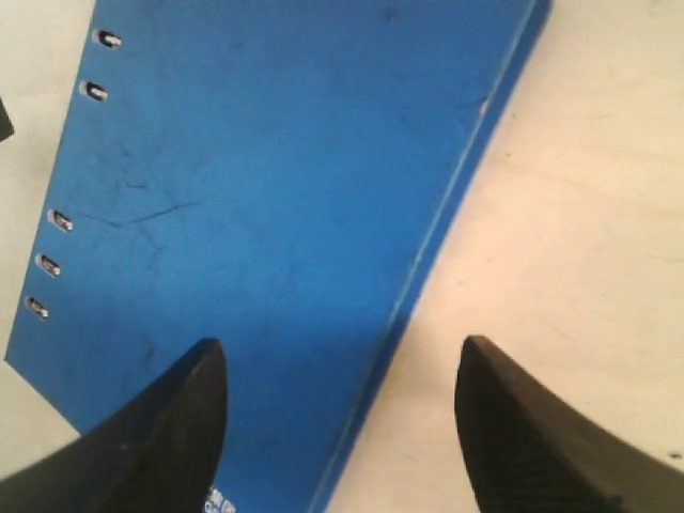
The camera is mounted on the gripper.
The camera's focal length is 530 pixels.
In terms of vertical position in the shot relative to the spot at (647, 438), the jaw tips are further up.
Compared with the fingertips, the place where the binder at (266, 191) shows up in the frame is higher.
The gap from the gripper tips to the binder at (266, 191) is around 6 centimeters.
